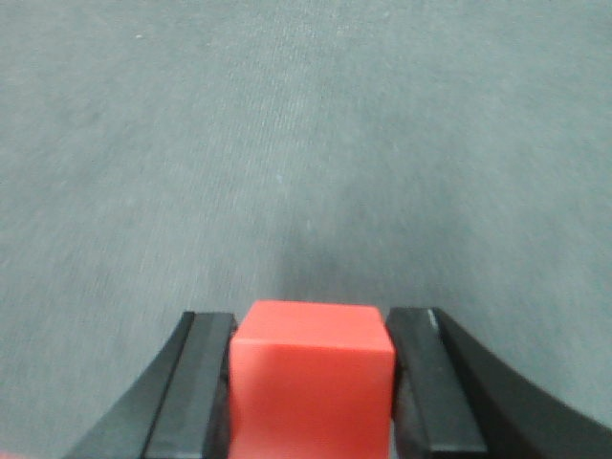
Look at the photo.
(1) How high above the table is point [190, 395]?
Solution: 159 mm.
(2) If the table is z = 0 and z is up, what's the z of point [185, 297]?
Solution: 0 mm.
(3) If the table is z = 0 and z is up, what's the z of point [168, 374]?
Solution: 154 mm.
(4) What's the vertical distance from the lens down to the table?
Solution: 248 mm.
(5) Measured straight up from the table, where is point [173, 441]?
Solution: 168 mm.
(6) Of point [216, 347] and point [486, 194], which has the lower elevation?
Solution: Point [486, 194].
